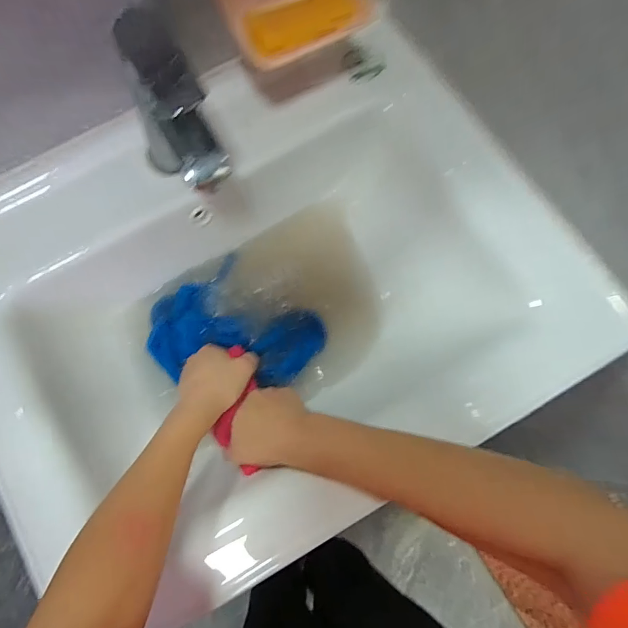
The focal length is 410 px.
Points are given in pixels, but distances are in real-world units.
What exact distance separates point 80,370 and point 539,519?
43.7 cm

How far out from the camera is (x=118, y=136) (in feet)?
1.502

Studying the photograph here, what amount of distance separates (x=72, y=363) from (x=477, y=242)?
18.14 inches

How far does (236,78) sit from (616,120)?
35.2 cm

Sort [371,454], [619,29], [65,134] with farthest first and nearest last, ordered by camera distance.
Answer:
[65,134] > [619,29] > [371,454]

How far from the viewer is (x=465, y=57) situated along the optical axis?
478 mm

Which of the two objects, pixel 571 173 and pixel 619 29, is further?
pixel 571 173

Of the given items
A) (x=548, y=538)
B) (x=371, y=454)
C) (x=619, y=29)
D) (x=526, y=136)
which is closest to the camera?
(x=548, y=538)

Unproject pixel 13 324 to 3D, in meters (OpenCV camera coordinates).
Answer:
(-0.310, 0.011, 0.376)

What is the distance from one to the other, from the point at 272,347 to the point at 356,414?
0.129 meters

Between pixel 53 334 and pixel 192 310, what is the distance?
16.2cm

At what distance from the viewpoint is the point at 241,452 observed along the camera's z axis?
0.378 metres

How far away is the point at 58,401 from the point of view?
0.391 meters

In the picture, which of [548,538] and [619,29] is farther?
[619,29]

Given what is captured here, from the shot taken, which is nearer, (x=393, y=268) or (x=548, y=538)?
(x=548, y=538)

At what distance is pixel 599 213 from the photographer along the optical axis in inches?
16.90

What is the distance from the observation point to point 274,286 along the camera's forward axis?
20.67 inches

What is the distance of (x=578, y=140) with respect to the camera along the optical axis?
420 mm

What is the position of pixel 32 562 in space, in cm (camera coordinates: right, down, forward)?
(-25.1, 22.4, 30.7)

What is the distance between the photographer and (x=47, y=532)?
32.9cm

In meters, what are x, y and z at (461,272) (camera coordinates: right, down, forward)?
(0.153, -0.039, 0.479)

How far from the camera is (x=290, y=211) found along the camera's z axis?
1.705 ft

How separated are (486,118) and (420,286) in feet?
0.589
